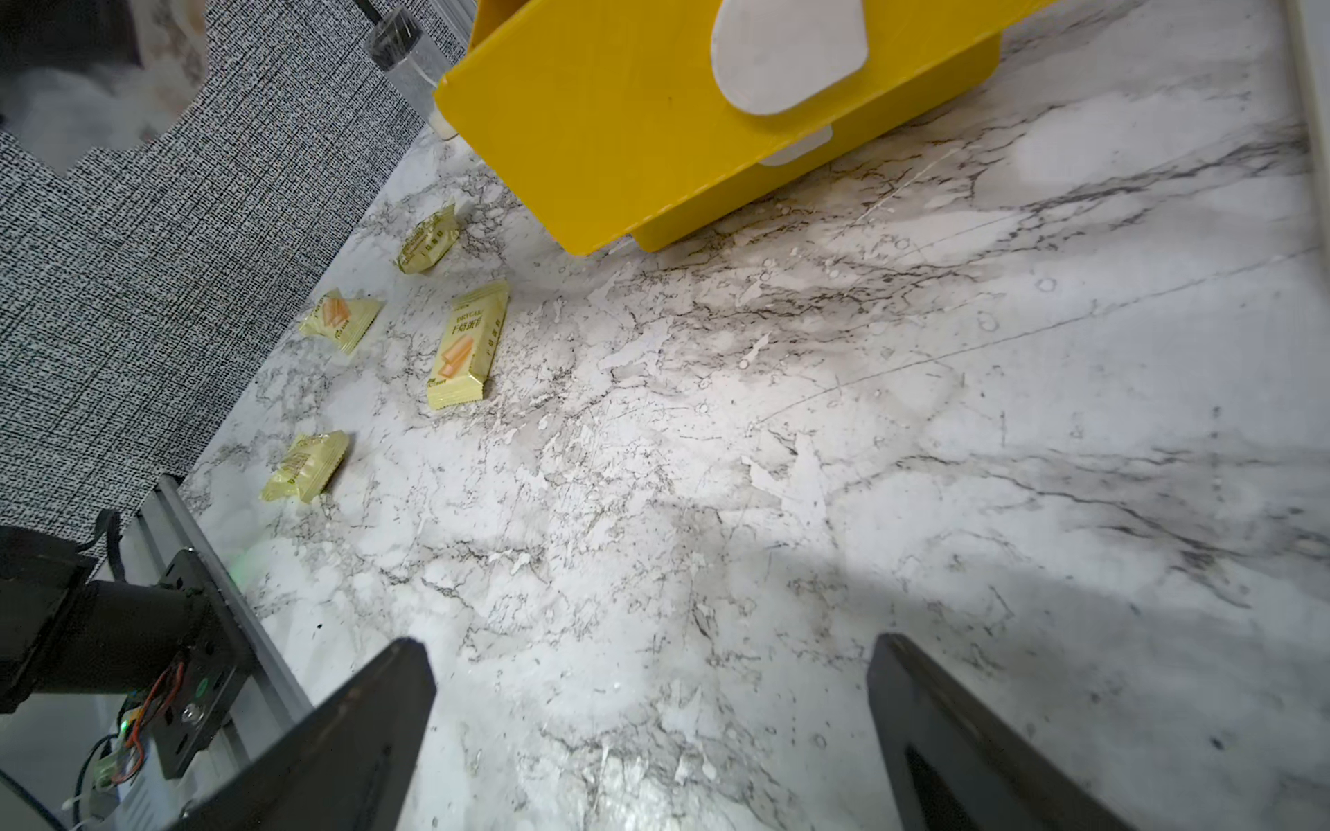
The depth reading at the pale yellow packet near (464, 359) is 31.9 centimetres.
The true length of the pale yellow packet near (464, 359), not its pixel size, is 9.0 centimetres.
